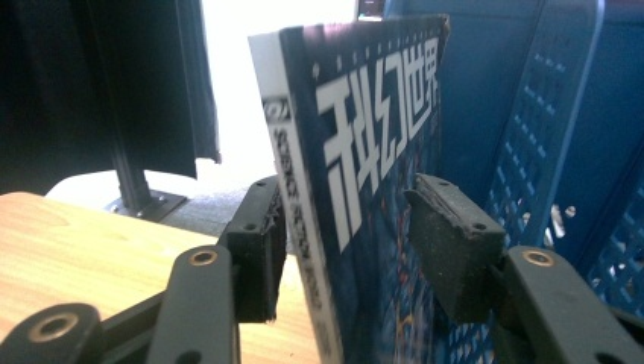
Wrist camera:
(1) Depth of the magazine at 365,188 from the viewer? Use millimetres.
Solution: 97 mm
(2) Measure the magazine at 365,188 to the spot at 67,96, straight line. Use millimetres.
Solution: 1482 mm
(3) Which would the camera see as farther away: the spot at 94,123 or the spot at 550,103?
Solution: the spot at 94,123
